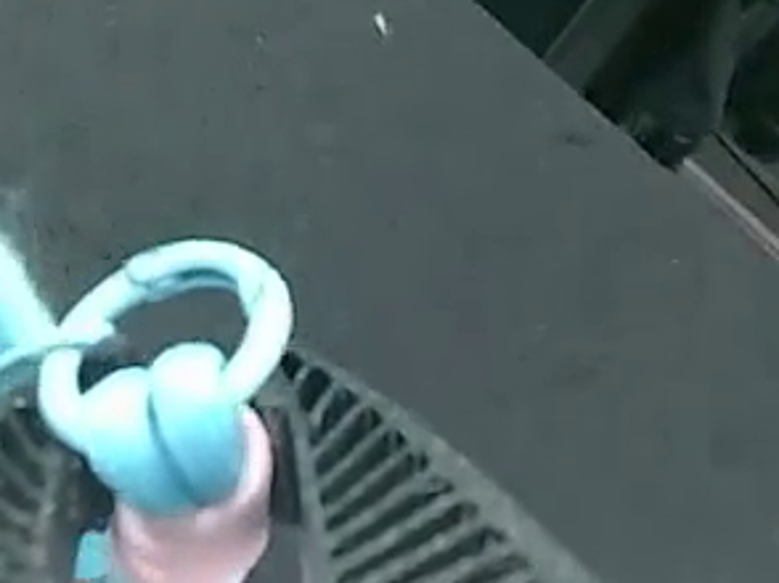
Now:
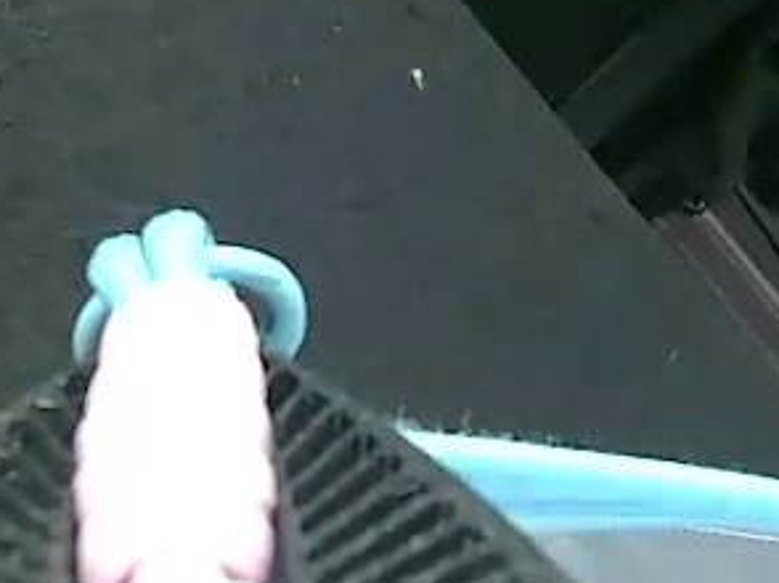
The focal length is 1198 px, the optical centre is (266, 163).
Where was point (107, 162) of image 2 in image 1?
[74, 138]
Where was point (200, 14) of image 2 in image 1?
out of view
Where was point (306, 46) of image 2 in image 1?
[262, 7]
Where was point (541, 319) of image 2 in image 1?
[536, 243]
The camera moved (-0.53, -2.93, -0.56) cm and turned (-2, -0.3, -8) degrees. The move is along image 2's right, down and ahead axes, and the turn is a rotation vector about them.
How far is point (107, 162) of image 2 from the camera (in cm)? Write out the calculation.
In image 1: (74, 138)
Lens distortion: small
Corrected for the turn = (74, 138) rotated by (2, 0.3, 8) degrees = (88, 70)
Parallax in y = 70 - 162 = -92 px
Pixels from centre = 70 - 163 = -93 px
Depth = (focal length * move down - pixels from centre * move ahead) / parallax = (1198 * (-2.93) - (-93) * (-0.56)) / (-92) = (-3510.14 - 52.08) / (-92) = -3562.22 / (-92) = 38.7 cm
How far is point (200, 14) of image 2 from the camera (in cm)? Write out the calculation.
In image 1: out of view, so can't triangulate
Estimated depth: about 43.2 cm
